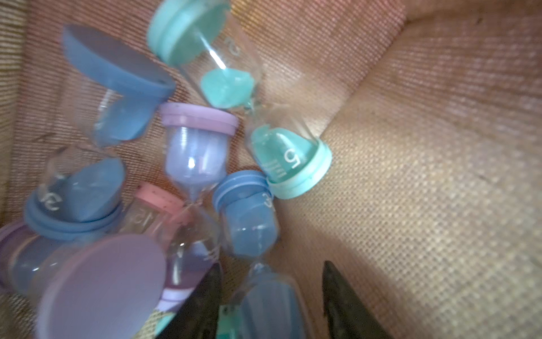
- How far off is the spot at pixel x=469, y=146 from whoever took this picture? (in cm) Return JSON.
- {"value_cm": 7.0}
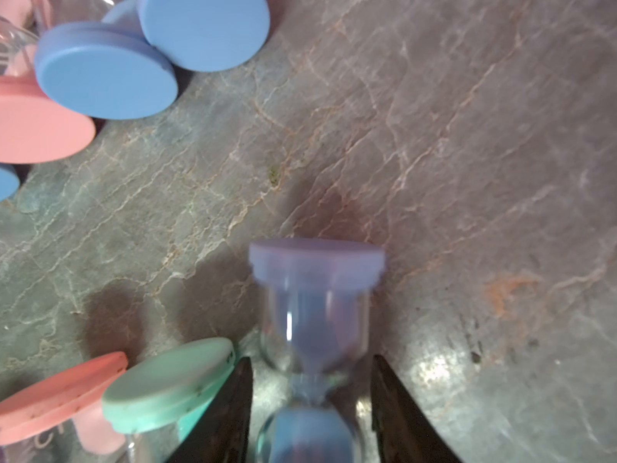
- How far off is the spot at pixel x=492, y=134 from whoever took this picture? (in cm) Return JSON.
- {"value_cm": 9.9}
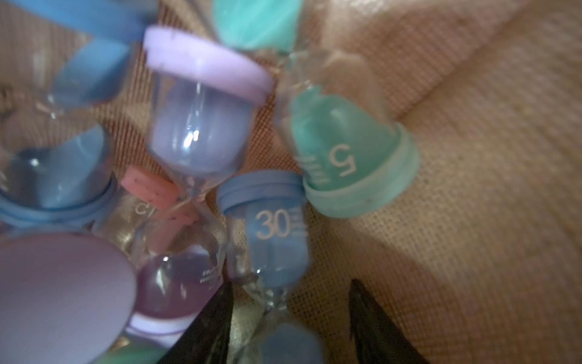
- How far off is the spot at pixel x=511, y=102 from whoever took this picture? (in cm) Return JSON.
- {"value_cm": 5.8}
